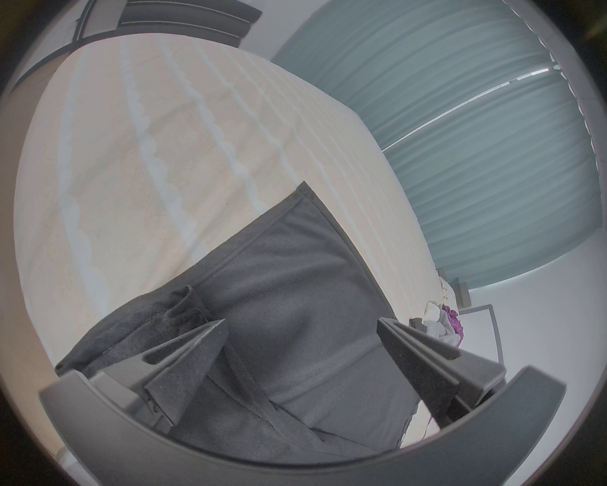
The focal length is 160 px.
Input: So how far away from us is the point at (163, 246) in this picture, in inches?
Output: 3.7 in
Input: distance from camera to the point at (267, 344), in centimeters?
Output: 12.0 cm
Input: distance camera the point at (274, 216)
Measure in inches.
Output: 6.6 in
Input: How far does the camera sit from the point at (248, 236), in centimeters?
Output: 14.2 cm
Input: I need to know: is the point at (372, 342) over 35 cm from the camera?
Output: no
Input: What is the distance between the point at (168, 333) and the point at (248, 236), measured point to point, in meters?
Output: 0.098 m
